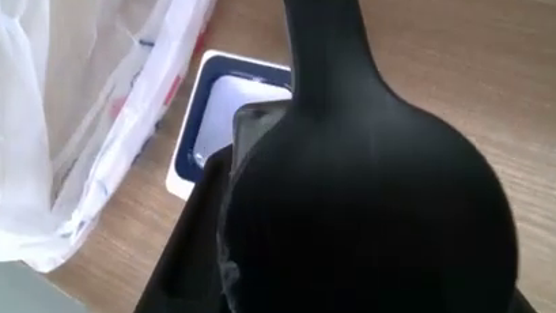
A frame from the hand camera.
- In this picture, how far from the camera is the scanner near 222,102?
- 32.8 cm
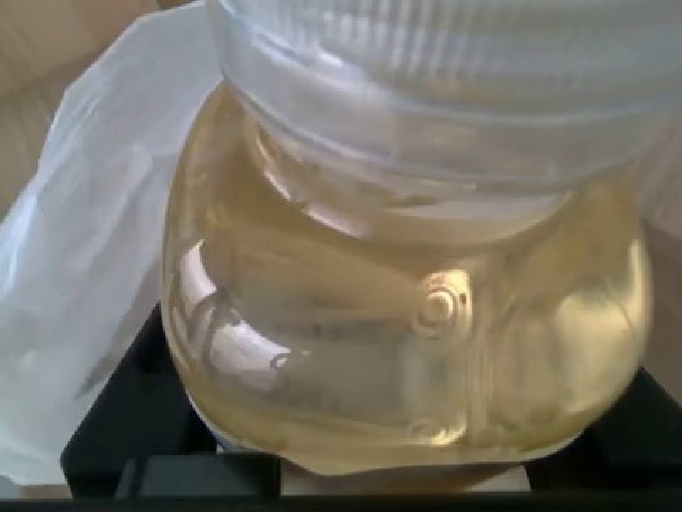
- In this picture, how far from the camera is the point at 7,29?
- 53.4 cm
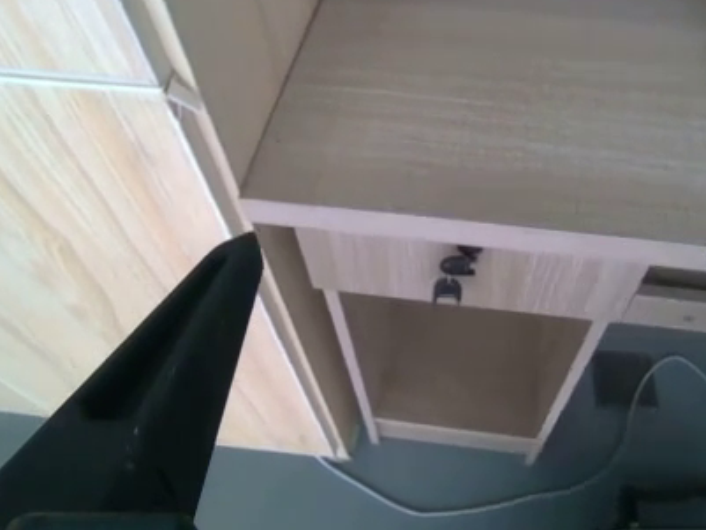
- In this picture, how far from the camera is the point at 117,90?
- 34.3 cm
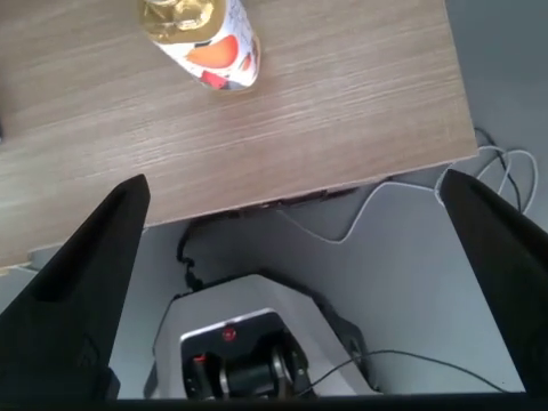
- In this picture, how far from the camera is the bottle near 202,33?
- 25.3 cm
